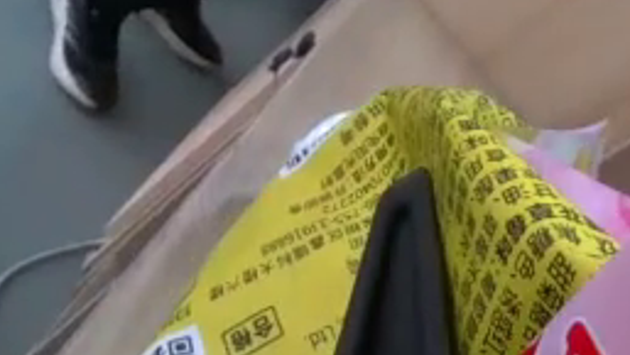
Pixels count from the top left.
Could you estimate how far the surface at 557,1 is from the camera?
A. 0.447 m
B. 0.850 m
B.
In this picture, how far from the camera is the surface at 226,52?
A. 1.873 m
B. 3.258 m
A.
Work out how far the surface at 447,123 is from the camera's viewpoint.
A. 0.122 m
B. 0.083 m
A.
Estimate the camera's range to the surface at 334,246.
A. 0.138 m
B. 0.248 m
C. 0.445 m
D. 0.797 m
A.
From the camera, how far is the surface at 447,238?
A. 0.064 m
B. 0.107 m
B.
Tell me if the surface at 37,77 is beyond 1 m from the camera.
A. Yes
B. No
A.
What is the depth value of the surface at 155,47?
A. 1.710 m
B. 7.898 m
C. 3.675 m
A.
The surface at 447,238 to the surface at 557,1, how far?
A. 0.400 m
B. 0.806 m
B.
